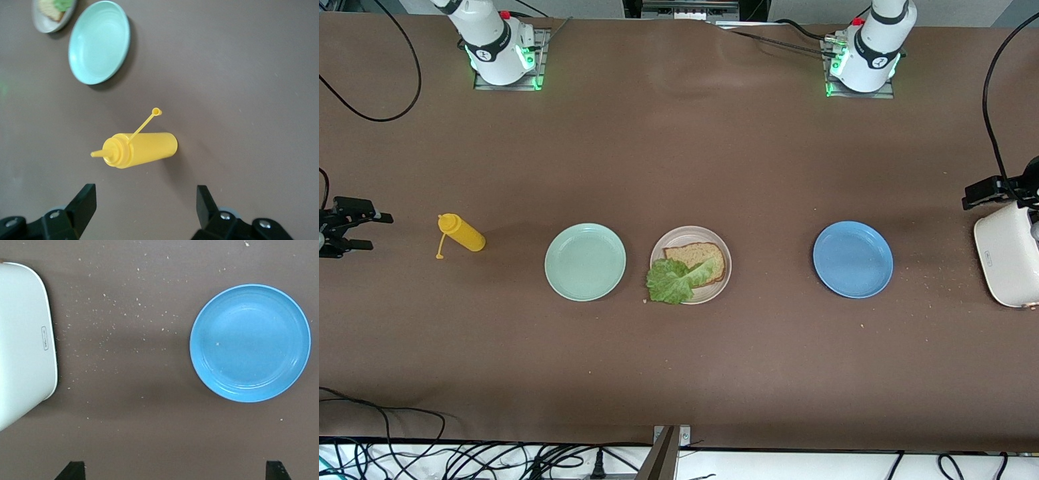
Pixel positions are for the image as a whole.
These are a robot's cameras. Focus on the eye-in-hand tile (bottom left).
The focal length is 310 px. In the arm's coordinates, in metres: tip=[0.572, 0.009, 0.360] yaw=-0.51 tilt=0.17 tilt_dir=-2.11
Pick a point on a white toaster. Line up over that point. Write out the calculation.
White toaster: pixel (12, 349)
Spot straight below the gripper: (190, 335)
Error right in the image ≈ -0.229 m
Error up in the image ≈ 0.010 m (as if seen from straight overhead; perspective puts the point's pixel below the landing spot)
Image right, in the arm's axes = (cos(yaw), sin(yaw)) = (cos(-0.51), sin(-0.51)) = (0.873, -0.488)
Image up, in the arm's axes = (-sin(yaw), cos(yaw)) = (0.488, 0.873)
Move = error right × image right + error up × image up = -0.229 × (0.873, -0.488) + 0.010 × (0.488, 0.873) = (-0.195, 0.120) m
Target = tip + move = (0.572, 0.009) + (-0.195, 0.120) = (0.377, 0.129) m
Length of the move = √((-0.195)² + 0.120²) = 0.229 m
Lined up already (within 0.02 m)? 0.229 ≥ 0.02, so no
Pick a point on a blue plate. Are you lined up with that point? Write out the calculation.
Blue plate: pixel (249, 343)
Spot straight below the gripper: (190, 335)
Error right in the image ≈ 0.099 m
Error up in the image ≈ -0.018 m
Image right, in the arm's axes = (cos(yaw), sin(yaw)) = (cos(-0.51), sin(-0.51)) = (0.873, -0.488)
Image up, in the arm's axes = (-sin(yaw), cos(yaw)) = (0.488, 0.873)
Move = error right × image right + error up × image up = 0.099 × (0.873, -0.488) + (-0.018) × (0.488, 0.873) = (0.078, -0.064) m
Target = tip + move = (0.572, 0.009) + (0.078, -0.064) = (0.650, -0.055) m
Length of the move = √(0.078² + (-0.064)²) = 0.101 m
Lined up (within 0.02 m)? 0.101 ≥ 0.02, so no
